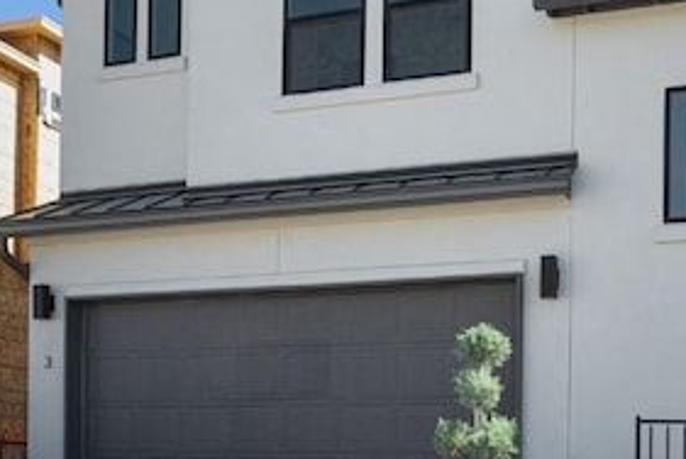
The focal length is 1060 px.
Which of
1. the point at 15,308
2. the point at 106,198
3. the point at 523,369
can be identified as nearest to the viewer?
the point at 523,369

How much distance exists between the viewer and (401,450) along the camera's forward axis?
10744mm

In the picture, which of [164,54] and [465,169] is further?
[164,54]

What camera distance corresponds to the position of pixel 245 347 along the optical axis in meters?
11.8

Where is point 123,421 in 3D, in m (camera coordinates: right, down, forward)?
(-2.45, 2.17, 12.31)

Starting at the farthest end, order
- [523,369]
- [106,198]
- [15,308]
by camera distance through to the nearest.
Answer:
1. [15,308]
2. [106,198]
3. [523,369]

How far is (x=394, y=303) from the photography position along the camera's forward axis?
36.3 ft

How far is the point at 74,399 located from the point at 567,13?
697 cm

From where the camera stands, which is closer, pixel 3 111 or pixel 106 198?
pixel 106 198

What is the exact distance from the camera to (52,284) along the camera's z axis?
1277cm

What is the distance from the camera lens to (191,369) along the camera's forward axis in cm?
1203

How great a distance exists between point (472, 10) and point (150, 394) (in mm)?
5547

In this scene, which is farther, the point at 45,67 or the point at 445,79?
the point at 45,67

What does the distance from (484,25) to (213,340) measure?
4.53 meters

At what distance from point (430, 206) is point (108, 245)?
404 centimetres

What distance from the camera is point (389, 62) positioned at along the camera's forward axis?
1145cm

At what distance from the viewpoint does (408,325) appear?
35.9 feet

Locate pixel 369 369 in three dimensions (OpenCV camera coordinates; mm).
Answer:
(289, 1458, 11051)

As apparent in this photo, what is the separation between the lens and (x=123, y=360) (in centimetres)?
1243

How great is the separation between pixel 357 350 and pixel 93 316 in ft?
11.1

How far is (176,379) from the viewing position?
1210 centimetres

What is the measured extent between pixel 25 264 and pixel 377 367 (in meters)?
4.85

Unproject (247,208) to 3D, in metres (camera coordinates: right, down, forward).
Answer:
(-0.98, -0.21, 11.28)
